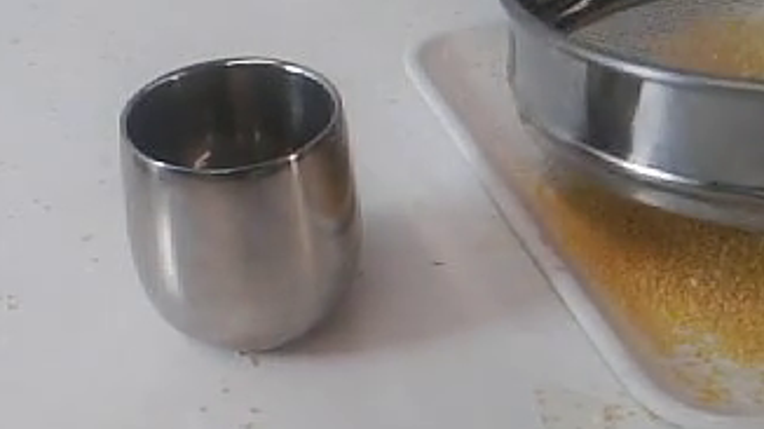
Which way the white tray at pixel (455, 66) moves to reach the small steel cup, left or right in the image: left.
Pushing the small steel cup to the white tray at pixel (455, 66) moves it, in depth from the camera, farther
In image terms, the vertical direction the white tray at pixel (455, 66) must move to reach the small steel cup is down.
